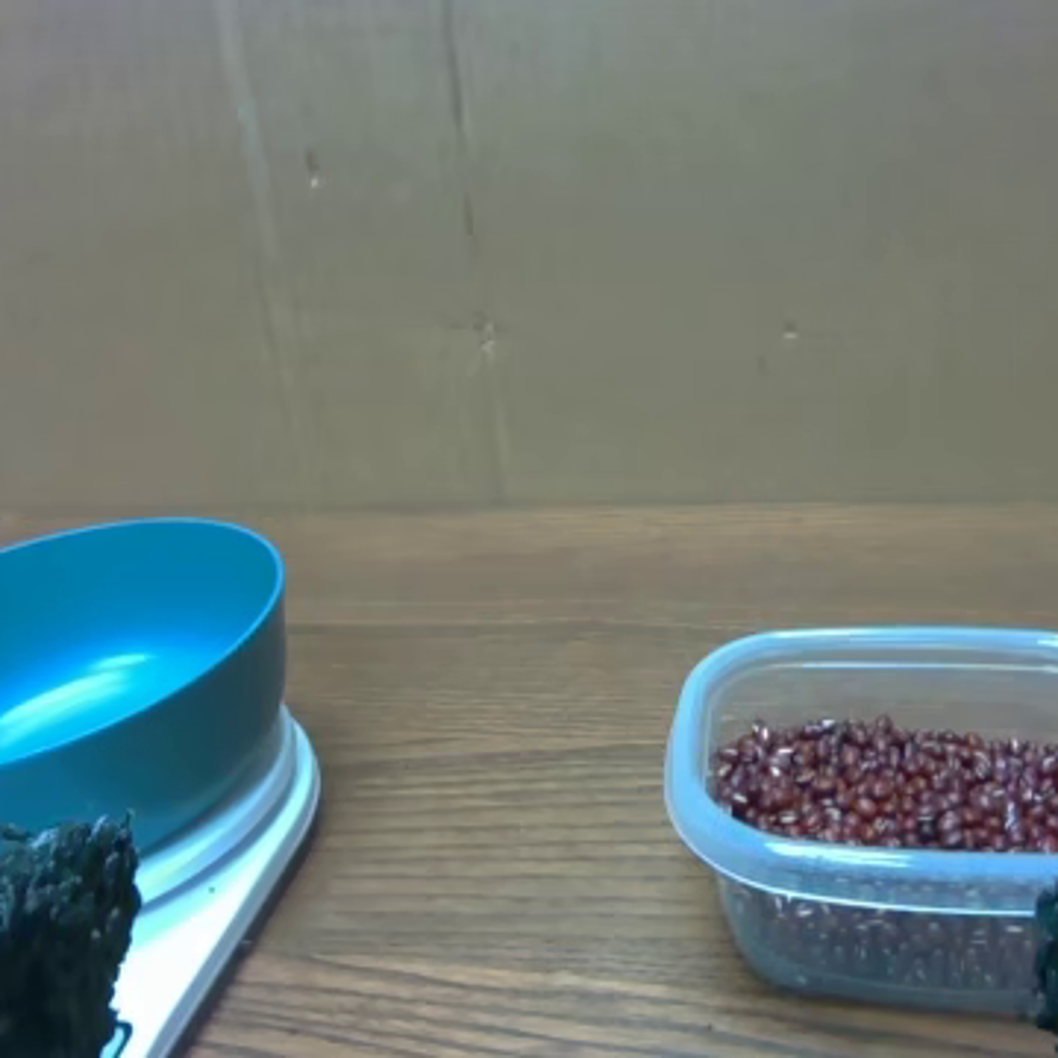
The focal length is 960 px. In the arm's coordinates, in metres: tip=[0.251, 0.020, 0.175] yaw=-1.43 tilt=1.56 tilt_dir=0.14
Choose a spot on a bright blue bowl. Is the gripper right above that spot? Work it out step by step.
Bright blue bowl: at (48, 689)
Spot straight below the gripper: below the image
Error right in the image ≈ -0.245 m
Error up in the image ≈ 0.256 m
Image right, in the arm's axes = (cos(yaw), sin(yaw)) = (cos(-1.43), sin(-1.43)) = (0.140, -0.990)
Image up, in the arm's axes = (-sin(yaw), cos(yaw)) = (0.990, 0.140)
Move = error right × image right + error up × image up = -0.245 × (0.140, -0.990) + 0.256 × (0.990, 0.140) = (0.219, 0.278) m
Target = tip + move = (0.251, 0.020) + (0.219, 0.278) = (0.470, 0.298) m
Distance to move = √(0.219² + 0.278²) = 0.354 m
Lined up (within 0.02 m)? 0.354 ≥ 0.02, so no
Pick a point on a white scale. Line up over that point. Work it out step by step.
White scale: at (213, 871)
Spot straight below the gripper: below the image
Error right in the image ≈ -0.148 m
Error up in the image ≈ 0.173 m
Image right, in the arm's axes = (cos(yaw), sin(yaw)) = (cos(-1.43), sin(-1.43)) = (0.140, -0.990)
Image up, in the arm's axes = (-sin(yaw), cos(yaw)) = (0.990, 0.140)
Move = error right × image right + error up × image up = -0.148 × (0.140, -0.990) + 0.173 × (0.990, 0.140) = (0.151, 0.171) m
Target = tip + move = (0.251, 0.020) + (0.151, 0.171) = (0.402, 0.191) m
Distance to move = √(0.151² + 0.171²) = 0.228 m
Already lined up (within 0.02 m)? 0.228 ≥ 0.02, so no
